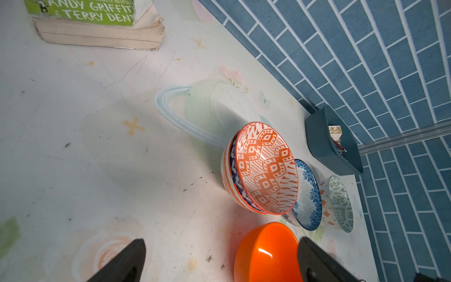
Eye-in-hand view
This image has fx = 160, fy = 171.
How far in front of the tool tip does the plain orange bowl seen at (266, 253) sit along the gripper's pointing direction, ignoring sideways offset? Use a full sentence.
For the fingertips to be even with the plain orange bowl seen at (266, 253), the arm must advance 87mm.
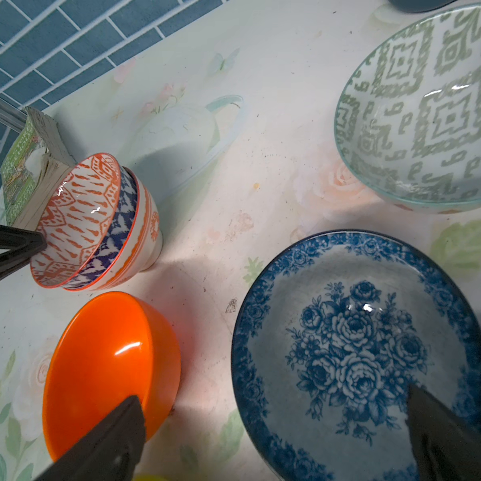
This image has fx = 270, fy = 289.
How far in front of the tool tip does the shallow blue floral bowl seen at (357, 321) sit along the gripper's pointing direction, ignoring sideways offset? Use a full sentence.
For the fingertips to be even with the shallow blue floral bowl seen at (357, 321), the arm must advance 73mm.
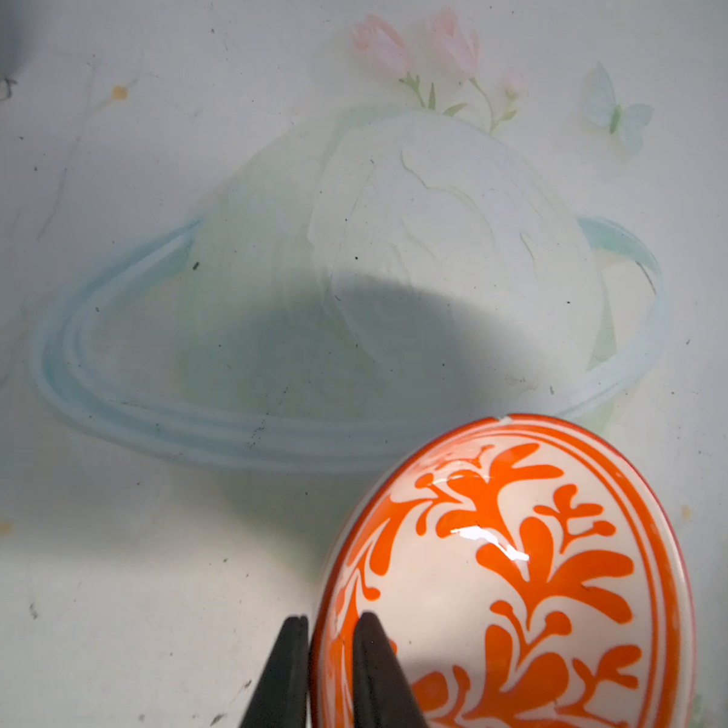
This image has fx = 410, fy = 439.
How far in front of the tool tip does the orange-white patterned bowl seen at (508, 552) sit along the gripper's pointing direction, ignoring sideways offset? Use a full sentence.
For the fingertips to be even with the orange-white patterned bowl seen at (508, 552), the arm must advance 40mm.
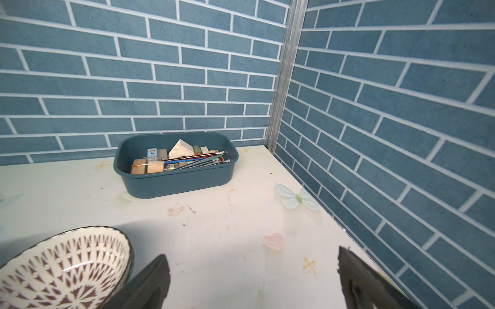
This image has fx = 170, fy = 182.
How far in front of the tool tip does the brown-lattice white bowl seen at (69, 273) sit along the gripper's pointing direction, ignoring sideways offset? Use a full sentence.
For the fingertips to be even with the brown-lattice white bowl seen at (69, 273), the arm must advance 62mm.
